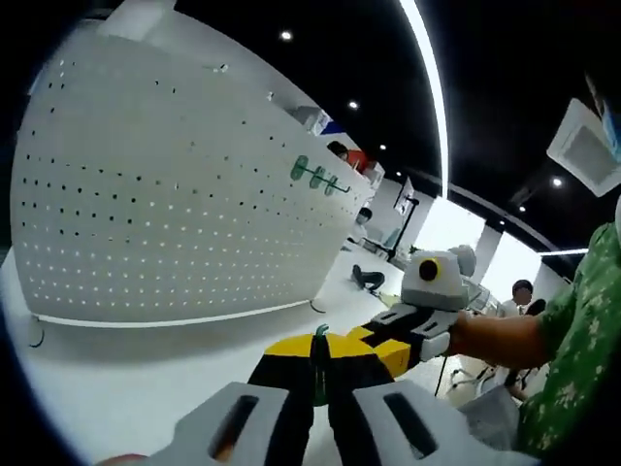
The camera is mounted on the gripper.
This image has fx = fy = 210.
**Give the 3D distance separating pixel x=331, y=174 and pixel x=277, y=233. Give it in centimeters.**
16

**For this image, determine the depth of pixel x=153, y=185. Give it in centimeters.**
17

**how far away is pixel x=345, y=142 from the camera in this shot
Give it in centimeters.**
415

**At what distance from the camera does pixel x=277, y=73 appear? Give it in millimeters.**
2273

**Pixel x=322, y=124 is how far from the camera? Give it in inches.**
109

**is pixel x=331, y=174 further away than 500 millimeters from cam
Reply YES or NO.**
NO

